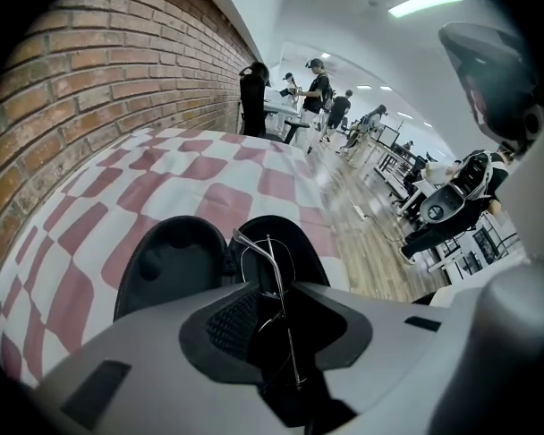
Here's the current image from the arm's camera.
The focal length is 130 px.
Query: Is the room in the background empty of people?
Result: No, several people are standing or sitting in the background.
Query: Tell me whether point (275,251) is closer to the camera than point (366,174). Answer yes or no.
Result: Yes.
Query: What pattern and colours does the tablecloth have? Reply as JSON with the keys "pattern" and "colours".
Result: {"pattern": "checkered", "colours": ["dusty pink", "white"]}
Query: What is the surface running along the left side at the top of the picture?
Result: A brick wall
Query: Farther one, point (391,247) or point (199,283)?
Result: Point (391,247).
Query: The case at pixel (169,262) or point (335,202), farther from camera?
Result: Point (335,202).
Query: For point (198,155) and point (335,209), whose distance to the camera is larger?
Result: Point (335,209).
